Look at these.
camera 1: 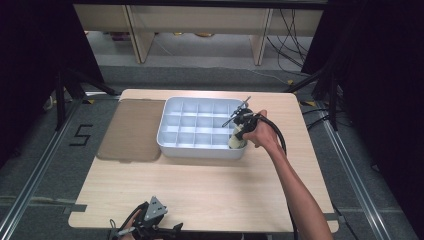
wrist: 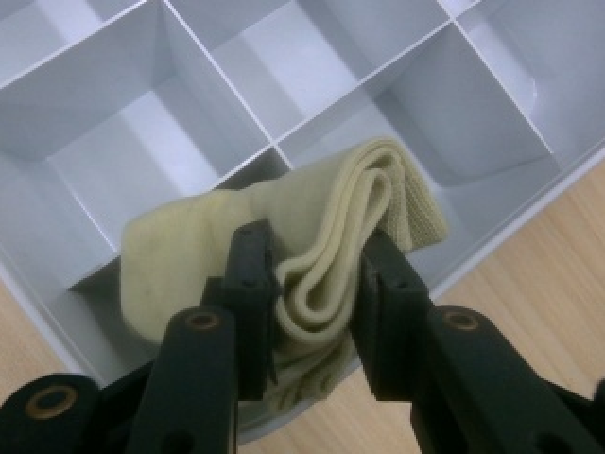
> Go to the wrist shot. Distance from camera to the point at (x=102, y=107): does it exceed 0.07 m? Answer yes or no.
yes
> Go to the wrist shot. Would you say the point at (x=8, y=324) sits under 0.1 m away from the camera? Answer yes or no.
no
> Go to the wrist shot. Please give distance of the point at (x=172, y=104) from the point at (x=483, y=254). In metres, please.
0.139 m
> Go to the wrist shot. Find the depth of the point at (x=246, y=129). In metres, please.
0.143 m
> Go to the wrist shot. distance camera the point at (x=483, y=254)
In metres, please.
0.115 m
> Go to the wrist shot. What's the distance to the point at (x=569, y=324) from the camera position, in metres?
0.212 m
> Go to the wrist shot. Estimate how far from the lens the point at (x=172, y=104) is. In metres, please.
0.179 m
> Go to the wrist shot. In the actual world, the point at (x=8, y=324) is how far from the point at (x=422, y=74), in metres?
0.202 m
